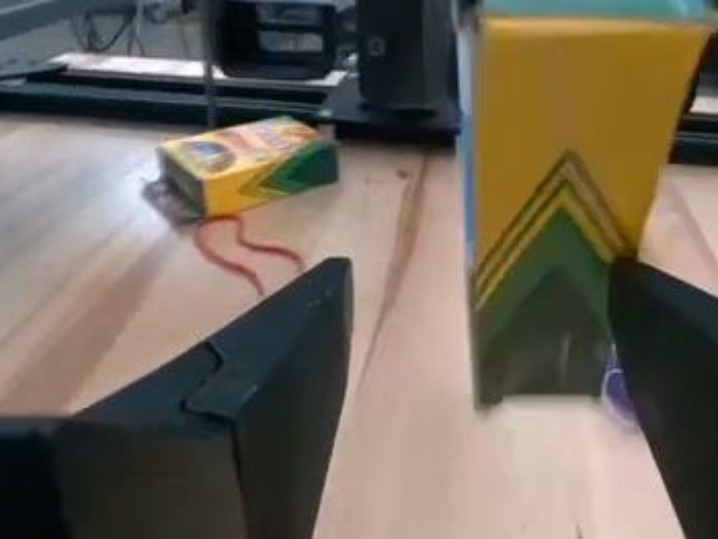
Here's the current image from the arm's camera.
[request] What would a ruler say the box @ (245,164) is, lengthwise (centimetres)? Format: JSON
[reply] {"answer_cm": 10.7}
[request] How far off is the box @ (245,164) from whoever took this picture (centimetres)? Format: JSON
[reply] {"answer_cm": 41.7}
